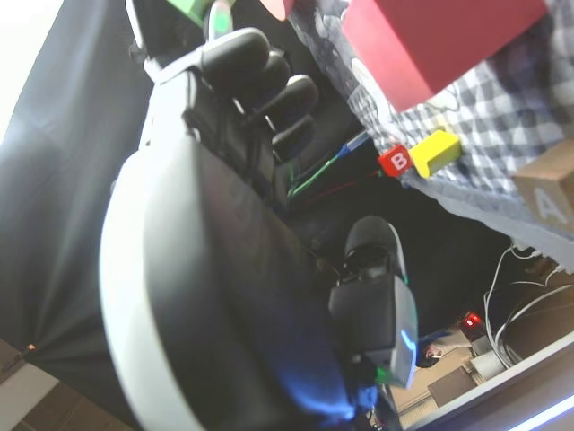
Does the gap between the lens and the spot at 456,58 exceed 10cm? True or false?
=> False.
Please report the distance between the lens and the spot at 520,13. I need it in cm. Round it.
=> 7cm.
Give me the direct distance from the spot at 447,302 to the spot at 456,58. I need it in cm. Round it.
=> 59cm.
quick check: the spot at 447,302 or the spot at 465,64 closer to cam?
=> The spot at 465,64.
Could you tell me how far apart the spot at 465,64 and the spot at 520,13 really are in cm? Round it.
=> 2cm.
